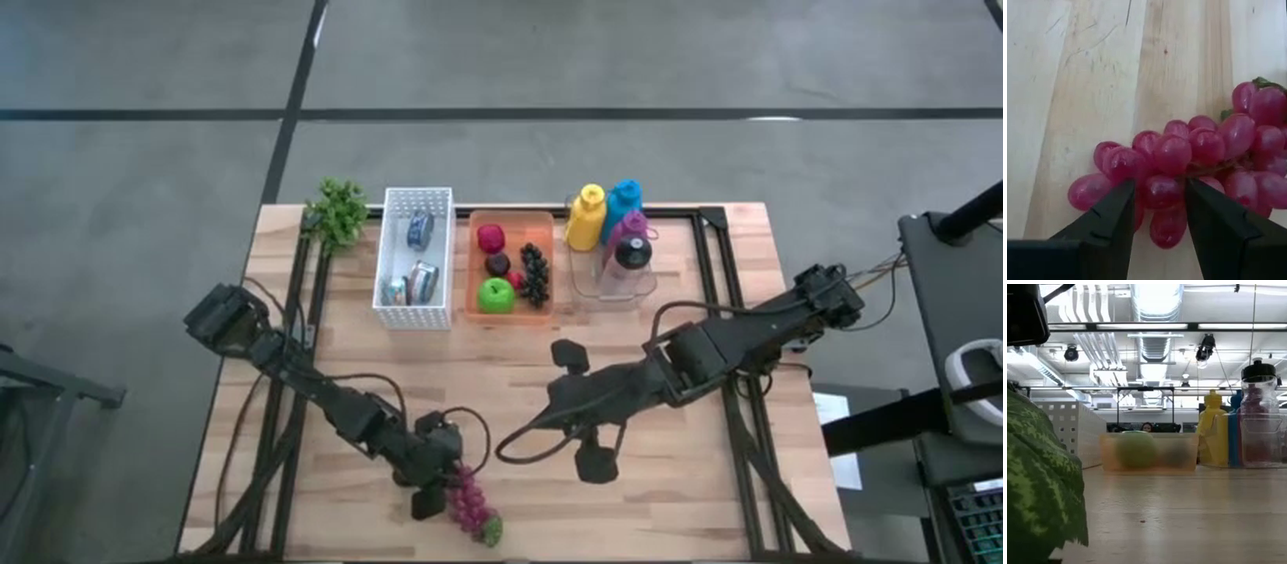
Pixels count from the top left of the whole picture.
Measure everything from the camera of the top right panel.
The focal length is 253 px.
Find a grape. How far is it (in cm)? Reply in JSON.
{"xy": [1162, 192], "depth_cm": 10.5}
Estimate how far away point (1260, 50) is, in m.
0.206
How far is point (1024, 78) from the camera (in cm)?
12.7
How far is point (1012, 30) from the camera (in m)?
0.129
